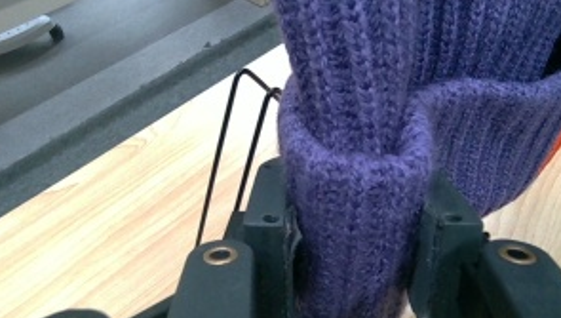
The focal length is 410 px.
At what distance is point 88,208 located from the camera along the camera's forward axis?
0.407 metres

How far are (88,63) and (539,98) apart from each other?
5.573ft

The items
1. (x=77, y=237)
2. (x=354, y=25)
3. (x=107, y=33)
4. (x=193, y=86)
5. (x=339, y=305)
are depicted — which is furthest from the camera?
(x=107, y=33)

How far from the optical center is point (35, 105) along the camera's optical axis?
1.437 metres

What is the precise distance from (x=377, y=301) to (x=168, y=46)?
5.355ft

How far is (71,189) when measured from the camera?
0.424 meters

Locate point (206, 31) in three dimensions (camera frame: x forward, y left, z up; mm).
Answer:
(1635, 286, 496)

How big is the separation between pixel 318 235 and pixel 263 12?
172.0cm

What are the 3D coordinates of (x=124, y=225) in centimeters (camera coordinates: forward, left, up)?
(39.0, 14.4, -6.2)

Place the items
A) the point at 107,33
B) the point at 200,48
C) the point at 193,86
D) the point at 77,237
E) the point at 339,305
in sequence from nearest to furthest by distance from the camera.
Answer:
the point at 339,305 → the point at 77,237 → the point at 193,86 → the point at 200,48 → the point at 107,33

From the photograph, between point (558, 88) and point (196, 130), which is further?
point (196, 130)

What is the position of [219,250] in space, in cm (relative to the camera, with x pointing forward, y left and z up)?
(7.1, 1.0, -1.6)

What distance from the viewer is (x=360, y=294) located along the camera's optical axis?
0.082 meters

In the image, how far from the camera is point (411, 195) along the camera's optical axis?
72mm

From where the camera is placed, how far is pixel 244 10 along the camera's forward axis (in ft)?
5.597

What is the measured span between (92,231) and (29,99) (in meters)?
1.298

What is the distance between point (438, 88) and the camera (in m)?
0.083

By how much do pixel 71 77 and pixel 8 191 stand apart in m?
0.489

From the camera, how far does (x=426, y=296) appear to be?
0.075 metres

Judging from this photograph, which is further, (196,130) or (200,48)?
(200,48)

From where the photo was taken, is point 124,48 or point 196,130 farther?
point 124,48

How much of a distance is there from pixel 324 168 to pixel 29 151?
145.6cm

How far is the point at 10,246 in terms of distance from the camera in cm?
38.7
